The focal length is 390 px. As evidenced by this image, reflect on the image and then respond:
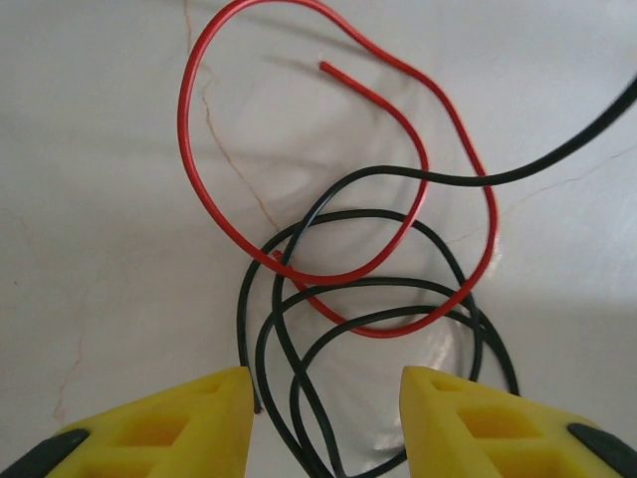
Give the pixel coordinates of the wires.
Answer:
(309, 387)

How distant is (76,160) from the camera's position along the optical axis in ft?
0.47

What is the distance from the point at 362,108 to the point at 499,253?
0.08 m

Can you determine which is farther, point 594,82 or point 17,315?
point 594,82

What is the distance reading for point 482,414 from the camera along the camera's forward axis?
0.234ft

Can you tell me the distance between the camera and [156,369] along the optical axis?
0.14 m

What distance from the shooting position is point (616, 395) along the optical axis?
161 millimetres

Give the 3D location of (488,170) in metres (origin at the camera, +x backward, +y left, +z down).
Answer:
(-0.156, -0.068, -0.027)

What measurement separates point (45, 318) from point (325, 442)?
0.370 ft

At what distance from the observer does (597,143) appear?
0.16m

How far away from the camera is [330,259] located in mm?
150

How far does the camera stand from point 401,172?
0.485 feet

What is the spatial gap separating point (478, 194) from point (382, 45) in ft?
0.23

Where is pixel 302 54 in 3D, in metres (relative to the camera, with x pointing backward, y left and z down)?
(-0.150, 0.007, -0.071)

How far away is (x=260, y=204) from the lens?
0.15 meters

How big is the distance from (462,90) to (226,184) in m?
0.10
